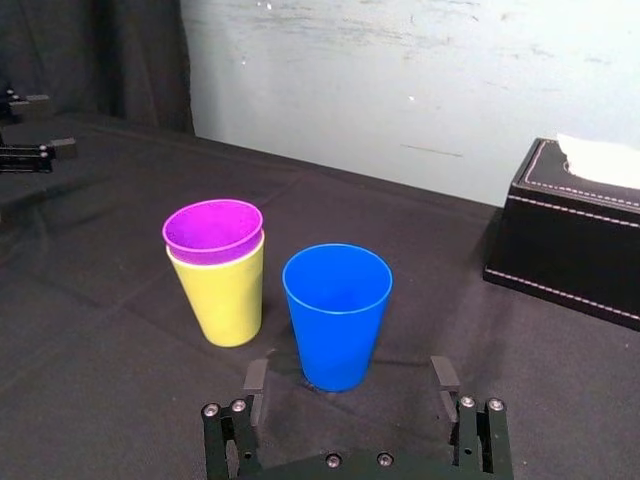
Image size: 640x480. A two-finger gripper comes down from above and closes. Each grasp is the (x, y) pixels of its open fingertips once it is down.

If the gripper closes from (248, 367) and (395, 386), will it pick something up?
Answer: No

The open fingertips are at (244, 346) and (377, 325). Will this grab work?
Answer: No

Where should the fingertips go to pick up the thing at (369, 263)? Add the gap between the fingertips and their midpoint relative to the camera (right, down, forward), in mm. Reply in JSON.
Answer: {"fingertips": [[268, 310], [404, 313]], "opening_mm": 84, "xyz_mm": [8, 41, 244]}

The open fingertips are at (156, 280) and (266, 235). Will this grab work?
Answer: Yes

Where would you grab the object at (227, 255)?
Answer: [[156, 272], [280, 249]]

